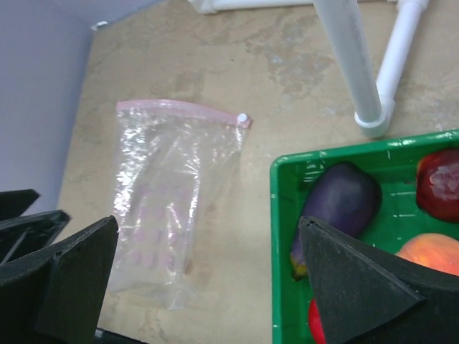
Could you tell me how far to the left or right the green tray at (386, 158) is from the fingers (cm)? About 19.2 centimeters right, I think.
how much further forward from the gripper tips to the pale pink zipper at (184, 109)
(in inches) About 14.8 inches.
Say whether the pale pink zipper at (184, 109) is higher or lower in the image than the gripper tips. In the image, the pale pink zipper at (184, 109) appears higher than the gripper tips.
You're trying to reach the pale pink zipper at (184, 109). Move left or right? Left.
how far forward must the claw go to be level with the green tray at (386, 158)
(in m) Approximately 0.163 meters.
